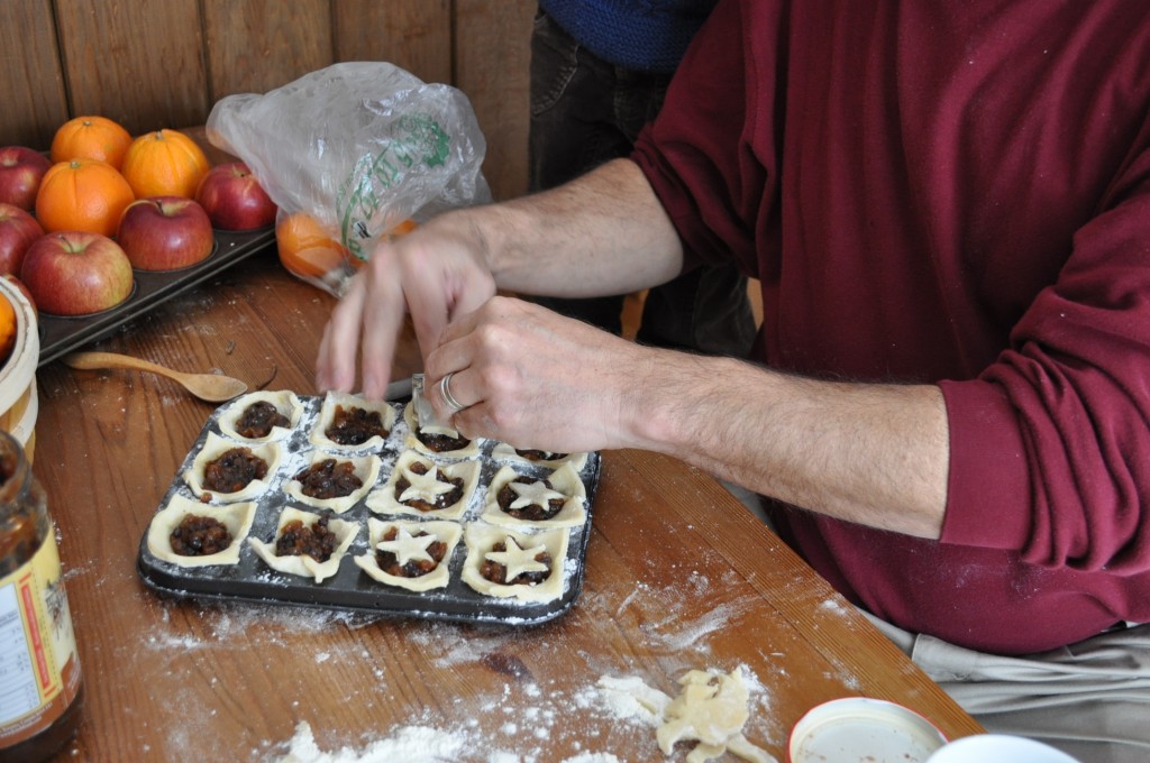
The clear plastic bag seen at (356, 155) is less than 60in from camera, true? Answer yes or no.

yes

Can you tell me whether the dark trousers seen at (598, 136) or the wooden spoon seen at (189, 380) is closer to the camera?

the wooden spoon

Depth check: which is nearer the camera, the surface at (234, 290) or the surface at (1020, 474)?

the surface at (1020, 474)

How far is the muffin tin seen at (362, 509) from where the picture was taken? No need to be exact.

37in

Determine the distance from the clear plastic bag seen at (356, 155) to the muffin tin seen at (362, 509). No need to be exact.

15in

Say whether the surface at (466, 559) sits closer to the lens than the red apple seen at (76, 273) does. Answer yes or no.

yes

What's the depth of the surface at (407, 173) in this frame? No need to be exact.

48in

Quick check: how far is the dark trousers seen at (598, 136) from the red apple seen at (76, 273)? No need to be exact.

23in

